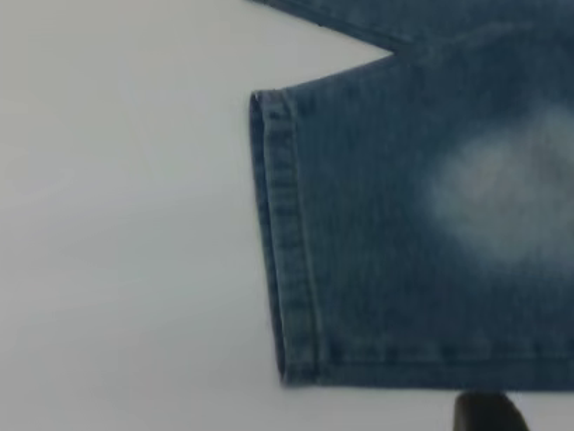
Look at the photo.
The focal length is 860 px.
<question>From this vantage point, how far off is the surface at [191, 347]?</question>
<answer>I'd say 42.3 cm.</answer>
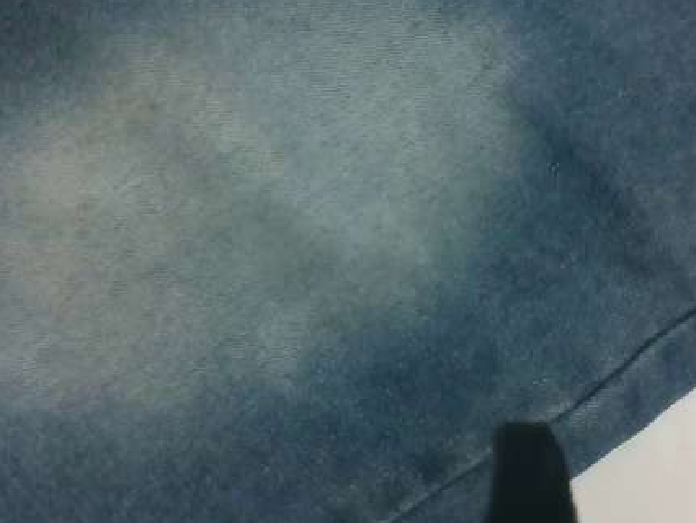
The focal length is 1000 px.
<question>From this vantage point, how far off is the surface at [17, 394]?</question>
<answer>I'd say 22.7 cm.</answer>
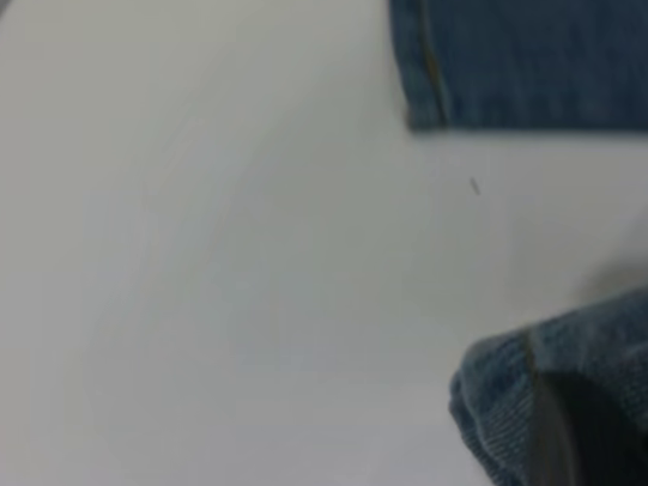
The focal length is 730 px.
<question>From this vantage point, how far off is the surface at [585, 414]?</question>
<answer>I'd say 11.0 cm.</answer>
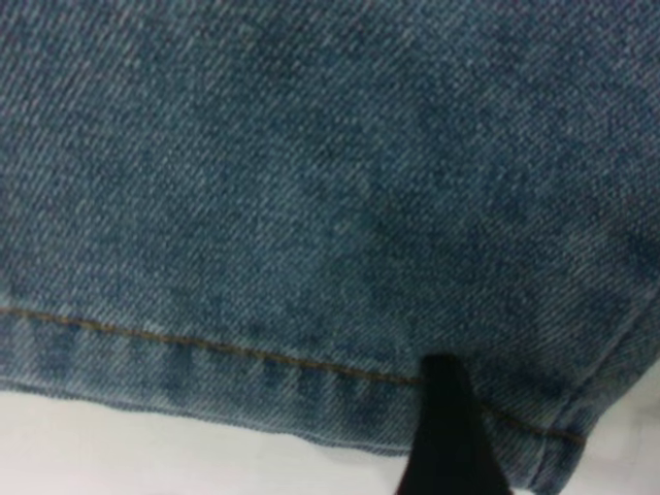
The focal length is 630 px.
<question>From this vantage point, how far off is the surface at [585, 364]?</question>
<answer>I'd say 12.5 cm.</answer>
